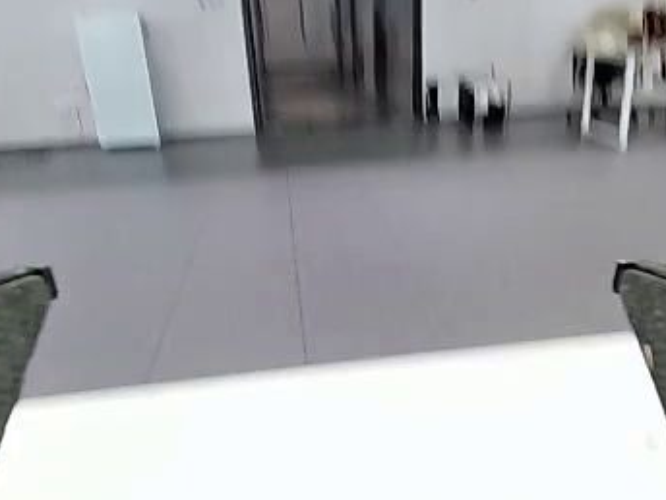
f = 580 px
- Any idea how far the spot at [4, 276] is from the spot at [246, 388], in centimeters? Leave out the unit.
= 41.2
- Does the camera see the spot at [246, 388] at a greater distance than the spot at [514, 489]? Return a boolean.
= True
- Checking: how far is the spot at [43, 287] from my camera right now, in centimeters? Leave out the unit.
= 10.0
- I want to know how far the spot at [43, 287] is from the spot at [514, 489]. (Unit: centimeters) Leave out the unit.
= 34.2
- What distance is the spot at [4, 276] from the camera at, in centimeters? Leave out the unit.
= 9.1
